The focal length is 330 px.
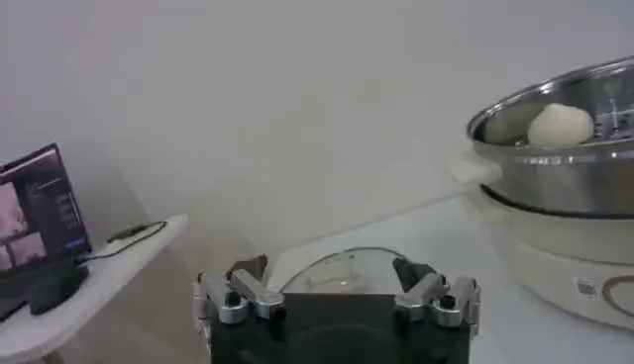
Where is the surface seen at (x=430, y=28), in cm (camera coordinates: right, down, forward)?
(22.5, -30.0, 63.2)

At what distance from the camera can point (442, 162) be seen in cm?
72.5

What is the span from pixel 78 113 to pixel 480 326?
3.104ft

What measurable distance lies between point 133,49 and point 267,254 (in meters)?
0.58

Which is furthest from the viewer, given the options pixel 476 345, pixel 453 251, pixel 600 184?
pixel 453 251

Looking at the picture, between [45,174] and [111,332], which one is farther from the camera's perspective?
[111,332]

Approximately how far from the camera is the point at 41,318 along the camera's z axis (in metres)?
0.47

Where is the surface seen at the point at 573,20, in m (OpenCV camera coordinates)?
(0.470, -0.295, 0.591)

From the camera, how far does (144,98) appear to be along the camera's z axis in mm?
761

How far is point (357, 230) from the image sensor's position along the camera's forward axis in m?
0.79

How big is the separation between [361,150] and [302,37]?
0.890 ft

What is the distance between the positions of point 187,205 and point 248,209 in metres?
0.16

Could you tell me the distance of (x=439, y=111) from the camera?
0.69 metres

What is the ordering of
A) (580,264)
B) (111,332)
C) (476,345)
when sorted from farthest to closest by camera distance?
(111,332) > (476,345) > (580,264)

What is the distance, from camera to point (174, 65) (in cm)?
72.5

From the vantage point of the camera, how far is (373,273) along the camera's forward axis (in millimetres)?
609

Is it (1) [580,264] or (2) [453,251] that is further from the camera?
(2) [453,251]

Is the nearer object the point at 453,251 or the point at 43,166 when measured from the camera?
the point at 453,251

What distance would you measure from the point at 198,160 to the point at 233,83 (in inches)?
8.27

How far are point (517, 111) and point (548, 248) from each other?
0.732 ft

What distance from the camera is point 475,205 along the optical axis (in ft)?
1.38

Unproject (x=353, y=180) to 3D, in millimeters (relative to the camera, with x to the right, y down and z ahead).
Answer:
(90, -4, 767)

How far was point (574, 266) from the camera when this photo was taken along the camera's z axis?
0.34 metres
